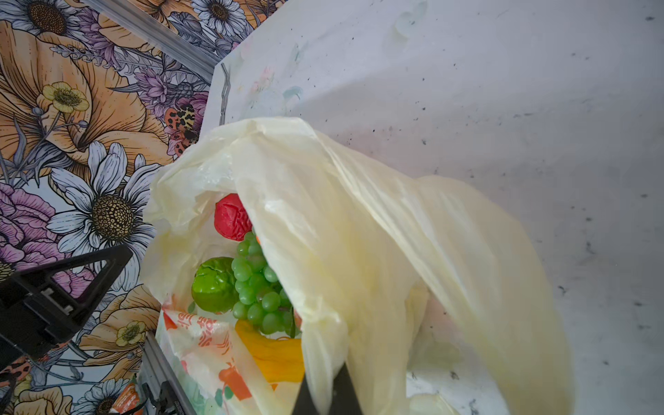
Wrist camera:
distance camera the spot at (546, 123)
In cm, please. Return JSON.
Answer: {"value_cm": 15.4}
What's the camera depth reading for the spot at (81, 175)? In cm, please. Return JSON.
Answer: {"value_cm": 53.0}
Any idea how far the spot at (93, 206) is from the spot at (377, 59)? In cm, please. Return JSON.
Answer: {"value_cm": 68.4}
What's the range from the camera to the spot at (86, 176)? In cm, please. Return JSON.
Answer: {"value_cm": 53.6}
does the spot at (93, 206) exceed 130 centimeters in distance from the camera
Return JSON.
Answer: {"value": false}
What's the distance to the spot at (141, 254) from the camera position? In cm, please. Return JSON.
Answer: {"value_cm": 62.0}
